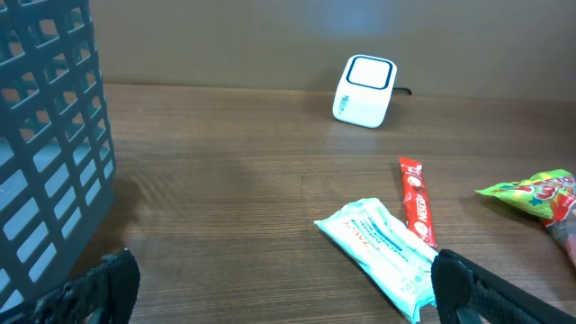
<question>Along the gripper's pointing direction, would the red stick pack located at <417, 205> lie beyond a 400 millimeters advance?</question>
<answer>no</answer>
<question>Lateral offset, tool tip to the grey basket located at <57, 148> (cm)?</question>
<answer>17.0 centimeters left to line up with the grey basket located at <57, 148>.</answer>
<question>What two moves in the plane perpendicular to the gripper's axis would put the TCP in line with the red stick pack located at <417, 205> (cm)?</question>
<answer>The in-plane displacement from the gripper axis to the red stick pack located at <417, 205> amounts to 15.2 centimeters right and 12.5 centimeters down.</answer>
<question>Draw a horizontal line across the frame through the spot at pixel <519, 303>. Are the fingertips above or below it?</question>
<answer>In the frame, the fingertips are above the spot at pixel <519, 303>.</answer>
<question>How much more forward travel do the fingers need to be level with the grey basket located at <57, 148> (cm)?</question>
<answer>The grey basket located at <57, 148> is 12.4 centimeters ahead.</answer>
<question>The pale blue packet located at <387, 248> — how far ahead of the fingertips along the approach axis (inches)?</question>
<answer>Estimated 5.5 inches.</answer>
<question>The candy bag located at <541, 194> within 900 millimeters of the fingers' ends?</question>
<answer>yes</answer>
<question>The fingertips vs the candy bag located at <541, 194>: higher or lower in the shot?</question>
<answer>In the shot, the fingertips appear lower than the candy bag located at <541, 194>.</answer>
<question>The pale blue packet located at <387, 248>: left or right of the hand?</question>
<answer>Easy: right.</answer>
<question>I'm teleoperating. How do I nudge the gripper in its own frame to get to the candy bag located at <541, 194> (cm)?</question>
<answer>The fingertips will meet the candy bag located at <541, 194> after a gripper-frame move of 29.7 centimeters right, 11.1 centimeters down and 22.0 centimeters forward.</answer>
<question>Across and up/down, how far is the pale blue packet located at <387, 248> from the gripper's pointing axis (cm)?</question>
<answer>To line the gripper up with the pale blue packet located at <387, 248> in its own frame, it should move 9.2 centimeters right and 12.0 centimeters down.</answer>
